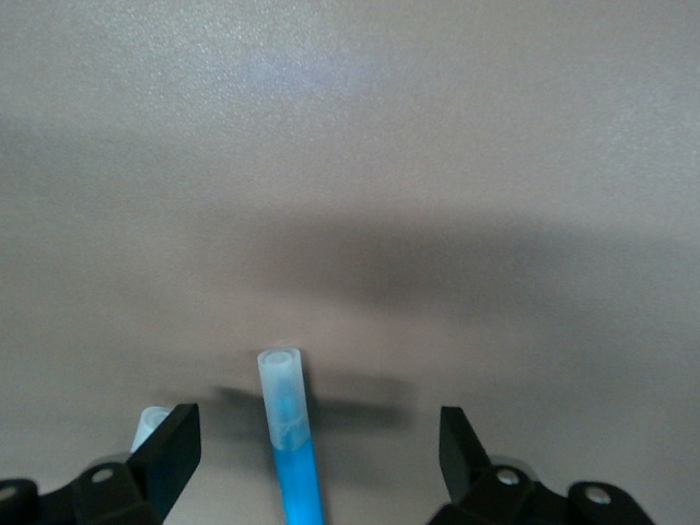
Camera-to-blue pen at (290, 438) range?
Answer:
About 0.158 m.
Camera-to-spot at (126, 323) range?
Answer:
About 0.157 m.
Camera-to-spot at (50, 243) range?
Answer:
About 0.150 m.
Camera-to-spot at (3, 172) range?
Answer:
About 0.145 m.
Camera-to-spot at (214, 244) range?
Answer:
About 0.150 m.
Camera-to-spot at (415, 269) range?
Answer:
About 0.151 m.
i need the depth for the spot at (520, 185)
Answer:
About 0.143 m.
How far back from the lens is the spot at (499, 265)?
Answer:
About 0.150 m.
